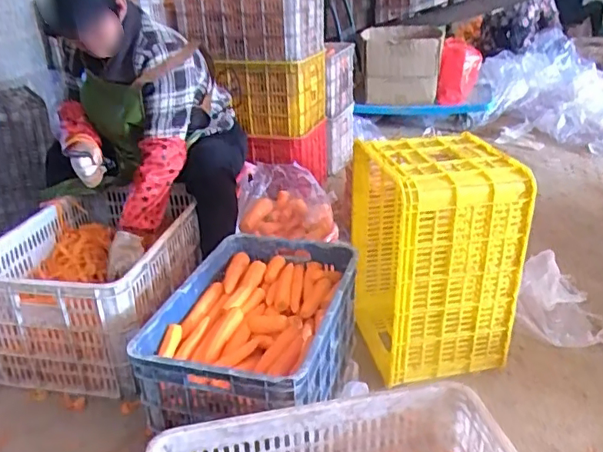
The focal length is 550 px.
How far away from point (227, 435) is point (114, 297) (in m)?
0.497

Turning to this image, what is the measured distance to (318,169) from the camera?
7.763 feet

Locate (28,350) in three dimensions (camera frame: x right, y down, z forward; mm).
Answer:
(-662, 303, 1334)

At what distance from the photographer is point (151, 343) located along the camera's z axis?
1.127m

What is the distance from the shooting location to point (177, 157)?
4.966ft

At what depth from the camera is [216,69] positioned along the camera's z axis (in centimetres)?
205.1

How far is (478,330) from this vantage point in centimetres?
128.6

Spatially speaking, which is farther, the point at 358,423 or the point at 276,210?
the point at 276,210

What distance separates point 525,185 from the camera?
3.829 ft

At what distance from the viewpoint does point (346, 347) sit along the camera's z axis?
4.768ft

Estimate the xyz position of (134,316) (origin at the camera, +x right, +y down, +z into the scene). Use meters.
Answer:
(-0.378, 0.205, 1.249)

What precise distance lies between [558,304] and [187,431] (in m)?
1.160

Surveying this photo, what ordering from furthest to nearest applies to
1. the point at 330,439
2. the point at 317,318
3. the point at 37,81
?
the point at 37,81, the point at 317,318, the point at 330,439

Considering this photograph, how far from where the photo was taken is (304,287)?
1.384m

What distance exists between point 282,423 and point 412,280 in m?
0.453

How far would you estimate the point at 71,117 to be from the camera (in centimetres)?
171.7

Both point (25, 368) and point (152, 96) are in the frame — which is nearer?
point (25, 368)

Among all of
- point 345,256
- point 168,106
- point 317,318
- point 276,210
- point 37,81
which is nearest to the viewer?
point 317,318

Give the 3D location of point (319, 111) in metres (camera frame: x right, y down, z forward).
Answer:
(0.076, -0.483, 2.315)

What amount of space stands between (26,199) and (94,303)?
1040 millimetres

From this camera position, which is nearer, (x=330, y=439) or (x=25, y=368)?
(x=330, y=439)

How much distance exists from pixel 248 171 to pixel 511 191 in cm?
94.4

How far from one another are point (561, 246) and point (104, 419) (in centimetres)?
150.1
